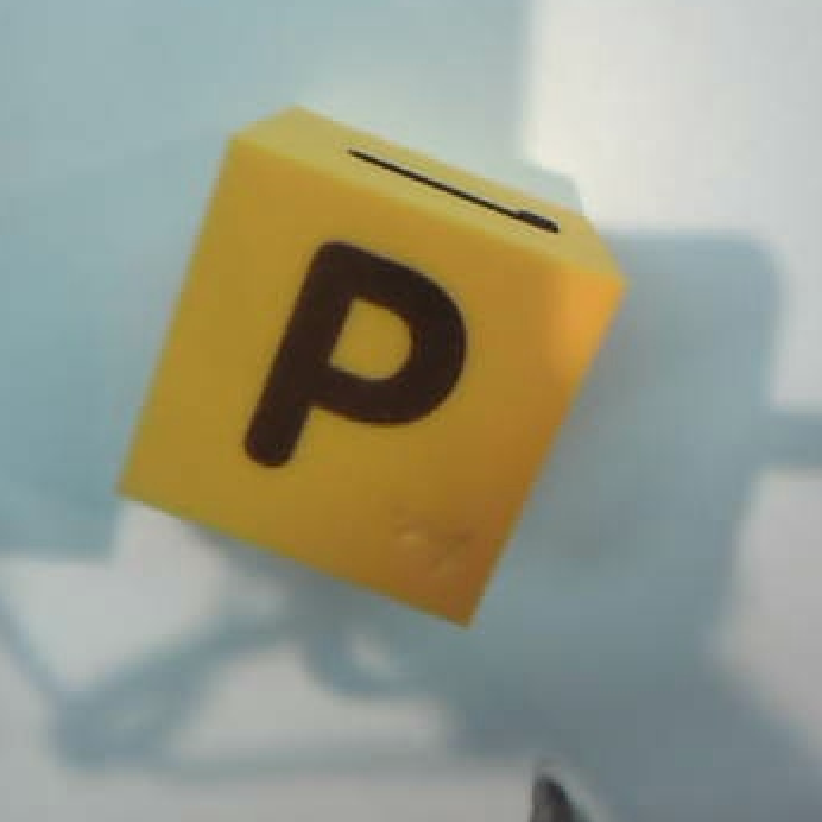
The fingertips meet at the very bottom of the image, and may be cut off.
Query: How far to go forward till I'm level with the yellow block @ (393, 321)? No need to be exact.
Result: about 6 cm
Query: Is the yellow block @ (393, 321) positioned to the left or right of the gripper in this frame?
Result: right
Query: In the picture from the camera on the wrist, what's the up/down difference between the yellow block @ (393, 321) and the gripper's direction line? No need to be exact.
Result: up 2 cm
